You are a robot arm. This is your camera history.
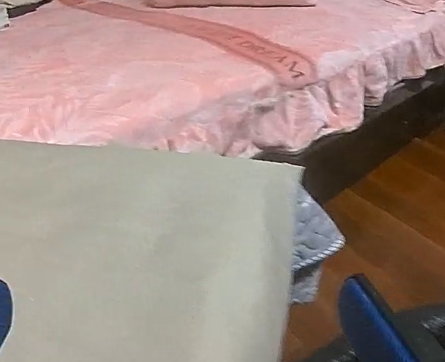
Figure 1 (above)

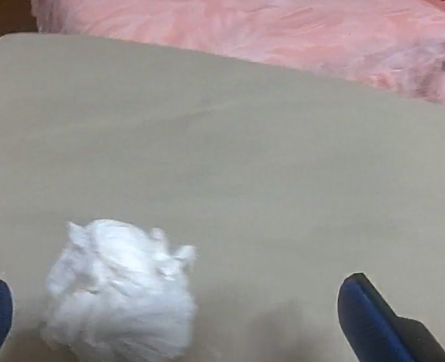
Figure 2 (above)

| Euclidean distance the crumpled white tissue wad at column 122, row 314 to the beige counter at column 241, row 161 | 0.127m. |
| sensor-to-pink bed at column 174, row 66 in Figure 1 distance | 0.861m. |
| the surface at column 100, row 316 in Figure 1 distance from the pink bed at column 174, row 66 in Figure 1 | 0.675m. |
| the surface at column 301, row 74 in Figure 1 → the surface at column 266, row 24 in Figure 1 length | 0.301m. |
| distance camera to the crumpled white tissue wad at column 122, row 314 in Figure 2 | 0.132m. |
